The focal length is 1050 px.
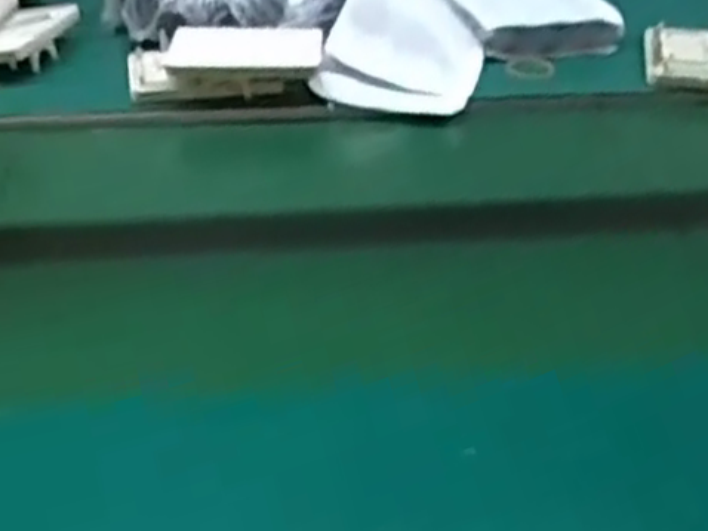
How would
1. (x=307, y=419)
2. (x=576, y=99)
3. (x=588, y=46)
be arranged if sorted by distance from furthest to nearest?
(x=588, y=46)
(x=576, y=99)
(x=307, y=419)

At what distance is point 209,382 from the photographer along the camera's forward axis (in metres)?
0.729

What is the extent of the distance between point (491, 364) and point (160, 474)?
0.233 meters

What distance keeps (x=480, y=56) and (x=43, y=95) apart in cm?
41.6

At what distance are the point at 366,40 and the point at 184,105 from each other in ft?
0.577

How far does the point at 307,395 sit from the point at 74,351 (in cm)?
16.5

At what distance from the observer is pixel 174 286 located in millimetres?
771

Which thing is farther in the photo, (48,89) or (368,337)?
(48,89)

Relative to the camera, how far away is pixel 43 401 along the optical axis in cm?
71.5

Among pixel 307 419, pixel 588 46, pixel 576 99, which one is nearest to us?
pixel 307 419

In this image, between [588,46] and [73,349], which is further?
[588,46]

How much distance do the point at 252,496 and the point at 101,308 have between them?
17.6 cm

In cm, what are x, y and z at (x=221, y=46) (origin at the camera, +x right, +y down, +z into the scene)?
(-12.0, -19.9, 96.1)

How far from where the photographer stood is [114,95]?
1.014m

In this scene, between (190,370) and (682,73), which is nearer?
(190,370)

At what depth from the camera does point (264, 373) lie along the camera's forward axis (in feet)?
2.389

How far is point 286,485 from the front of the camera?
70.0 cm

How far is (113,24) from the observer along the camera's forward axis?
3.555 feet

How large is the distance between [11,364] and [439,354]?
290 millimetres

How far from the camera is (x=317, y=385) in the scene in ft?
2.347

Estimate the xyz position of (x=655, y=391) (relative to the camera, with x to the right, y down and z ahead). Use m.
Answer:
(0.175, 0.073, 0.601)

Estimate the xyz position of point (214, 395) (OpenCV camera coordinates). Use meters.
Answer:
(-0.096, 0.090, 0.724)

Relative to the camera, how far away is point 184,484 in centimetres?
70.6
